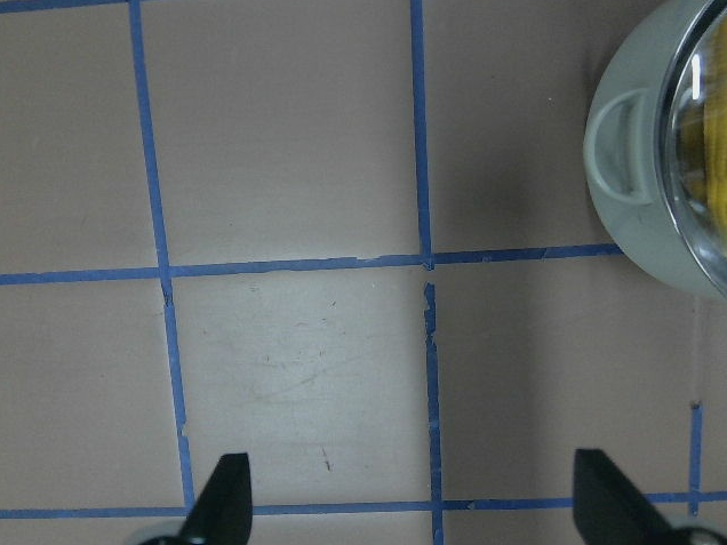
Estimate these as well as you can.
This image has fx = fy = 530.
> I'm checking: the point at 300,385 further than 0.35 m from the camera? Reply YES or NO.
YES
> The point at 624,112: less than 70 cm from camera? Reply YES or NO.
YES
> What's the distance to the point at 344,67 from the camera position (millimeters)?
Somewhere near 448 mm.
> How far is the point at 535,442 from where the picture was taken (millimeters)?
Approximately 492 mm.
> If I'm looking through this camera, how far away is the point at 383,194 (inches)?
Maybe 18.2 in.
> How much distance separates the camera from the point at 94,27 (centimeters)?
Estimated at 45.4 cm.
